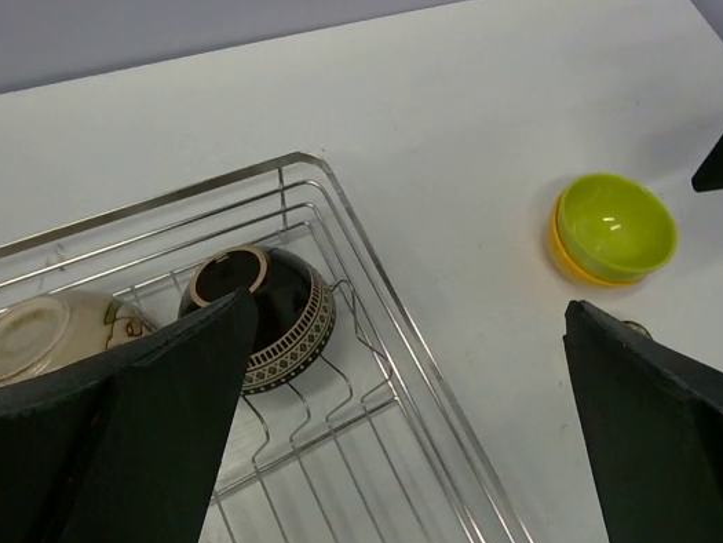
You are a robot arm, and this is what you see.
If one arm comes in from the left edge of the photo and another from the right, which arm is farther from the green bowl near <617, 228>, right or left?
left

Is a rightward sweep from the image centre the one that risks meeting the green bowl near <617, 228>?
yes

